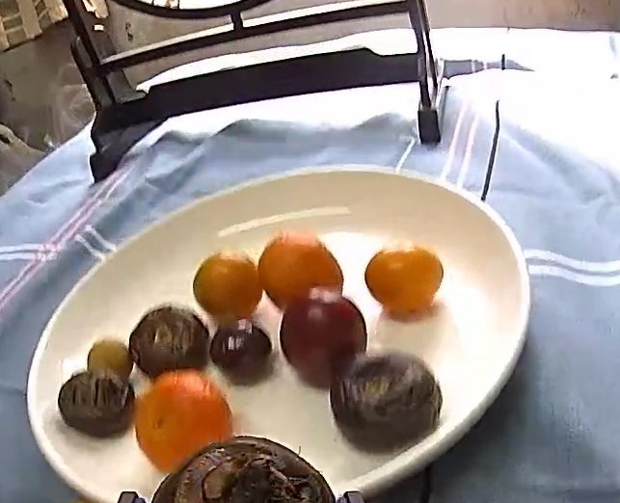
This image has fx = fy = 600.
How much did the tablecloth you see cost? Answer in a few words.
Can't tell from the photo.
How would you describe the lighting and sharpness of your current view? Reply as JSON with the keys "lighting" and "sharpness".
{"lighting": "bright, with overexposed areas at the upper right", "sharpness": "slightly blurry"}
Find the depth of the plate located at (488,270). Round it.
0.29 m
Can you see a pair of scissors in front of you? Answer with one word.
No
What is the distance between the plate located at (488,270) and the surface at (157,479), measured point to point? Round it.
0.19 m
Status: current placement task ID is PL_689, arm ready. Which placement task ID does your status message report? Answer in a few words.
PL_689
